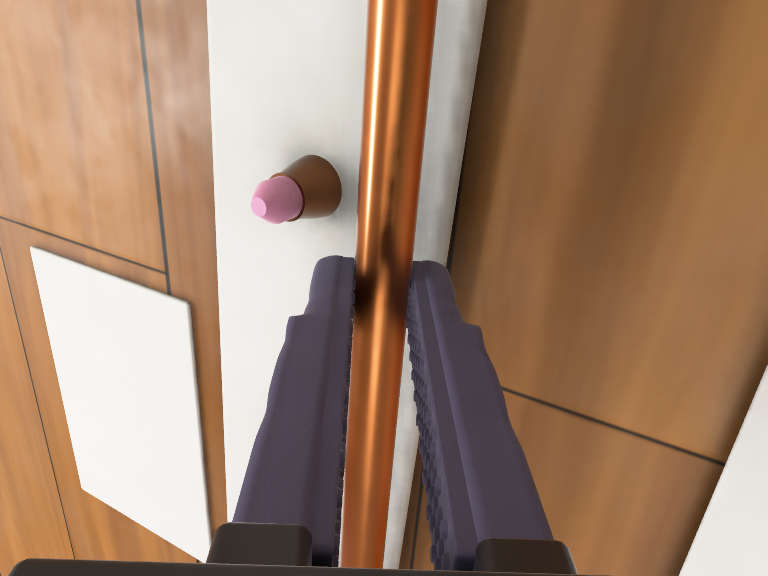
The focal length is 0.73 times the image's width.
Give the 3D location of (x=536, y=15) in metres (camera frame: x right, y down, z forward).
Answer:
(0.042, -0.074, 0.154)

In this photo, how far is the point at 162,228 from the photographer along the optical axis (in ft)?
0.850

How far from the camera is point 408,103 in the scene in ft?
0.432

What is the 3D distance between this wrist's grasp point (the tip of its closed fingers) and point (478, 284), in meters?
0.040

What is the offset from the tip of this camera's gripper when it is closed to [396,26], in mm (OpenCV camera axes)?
(4, -56, -44)

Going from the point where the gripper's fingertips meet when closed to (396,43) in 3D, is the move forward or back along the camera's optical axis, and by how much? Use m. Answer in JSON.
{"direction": "back", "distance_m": 0.043}

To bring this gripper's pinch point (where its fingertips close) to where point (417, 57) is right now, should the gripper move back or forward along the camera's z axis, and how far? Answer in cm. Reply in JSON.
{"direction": "back", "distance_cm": 4.0}

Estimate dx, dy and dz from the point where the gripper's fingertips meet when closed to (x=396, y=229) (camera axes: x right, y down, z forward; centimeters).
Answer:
(0.4, -1.4, -2.3)

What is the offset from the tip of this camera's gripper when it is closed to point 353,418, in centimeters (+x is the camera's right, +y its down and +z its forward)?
(-0.8, 4.1, 0.6)

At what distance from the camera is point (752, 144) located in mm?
141

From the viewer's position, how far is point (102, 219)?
0.278 metres

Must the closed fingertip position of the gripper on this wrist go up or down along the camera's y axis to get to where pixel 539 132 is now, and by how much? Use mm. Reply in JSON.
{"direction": "up", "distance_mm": 44}

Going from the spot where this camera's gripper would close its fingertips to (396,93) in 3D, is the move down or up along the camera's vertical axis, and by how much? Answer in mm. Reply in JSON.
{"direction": "up", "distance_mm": 44}

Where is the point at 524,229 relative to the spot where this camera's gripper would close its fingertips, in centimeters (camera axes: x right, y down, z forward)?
(4.5, -1.7, 0.9)

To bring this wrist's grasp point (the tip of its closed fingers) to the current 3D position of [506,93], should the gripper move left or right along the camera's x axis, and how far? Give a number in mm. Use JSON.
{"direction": "right", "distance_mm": 37}

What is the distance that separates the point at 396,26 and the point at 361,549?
0.537 ft

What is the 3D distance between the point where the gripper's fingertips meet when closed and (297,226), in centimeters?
5.4

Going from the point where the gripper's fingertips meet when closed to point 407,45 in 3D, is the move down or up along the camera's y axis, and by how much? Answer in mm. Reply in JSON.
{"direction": "up", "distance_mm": 53}
